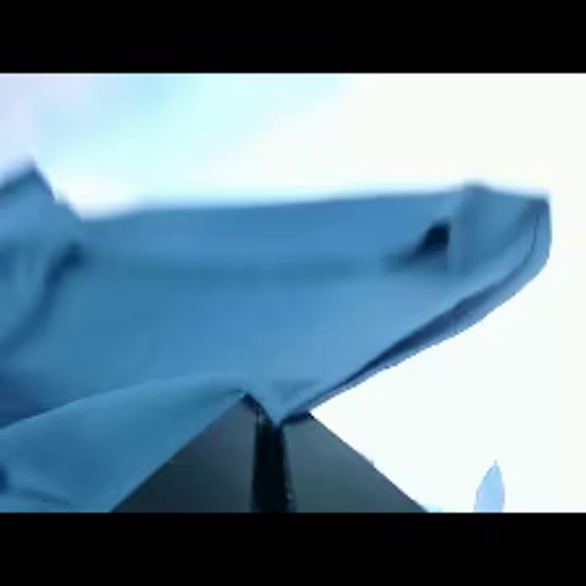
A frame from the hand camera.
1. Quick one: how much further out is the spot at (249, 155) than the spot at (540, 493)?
approximately 3.1 inches
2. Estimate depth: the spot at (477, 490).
approximately 16.2 inches
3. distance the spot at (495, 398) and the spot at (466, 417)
approximately 0.9 inches
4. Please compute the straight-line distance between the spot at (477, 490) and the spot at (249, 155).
approximately 11.9 inches
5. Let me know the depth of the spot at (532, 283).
approximately 16.9 inches
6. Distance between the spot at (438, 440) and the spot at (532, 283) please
approximately 5.2 inches
